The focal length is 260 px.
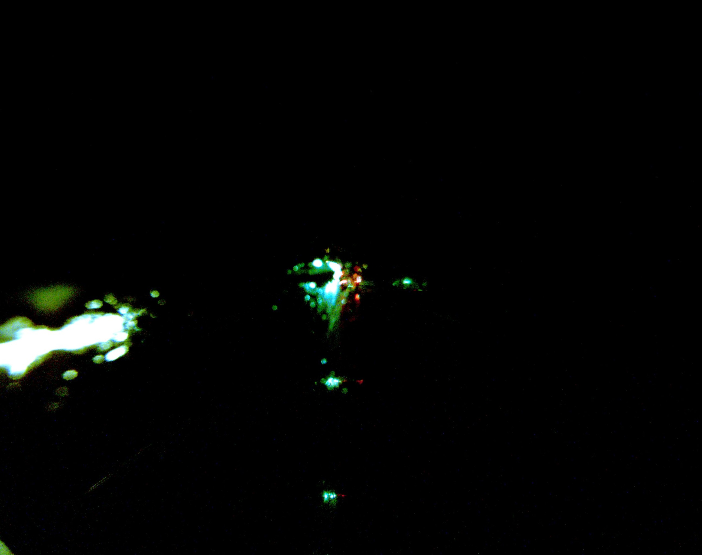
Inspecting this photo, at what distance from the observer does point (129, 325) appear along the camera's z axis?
11.1 ft

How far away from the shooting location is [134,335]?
127 inches

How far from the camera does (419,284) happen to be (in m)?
25.9

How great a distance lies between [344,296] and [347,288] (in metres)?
0.78

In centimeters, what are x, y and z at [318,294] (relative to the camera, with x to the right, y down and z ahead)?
(-750, 369, 5268)

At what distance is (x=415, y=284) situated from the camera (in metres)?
25.8

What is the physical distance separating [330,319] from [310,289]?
144ft

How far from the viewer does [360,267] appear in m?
53.3

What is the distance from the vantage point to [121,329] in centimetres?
332

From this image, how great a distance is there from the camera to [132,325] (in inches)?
133

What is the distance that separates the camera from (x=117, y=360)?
3.02 meters

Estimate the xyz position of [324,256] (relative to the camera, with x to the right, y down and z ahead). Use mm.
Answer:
(-6302, -3870, 53090)

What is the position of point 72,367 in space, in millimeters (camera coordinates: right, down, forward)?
(-3208, 1015, 2970)

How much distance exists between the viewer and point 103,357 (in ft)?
9.76
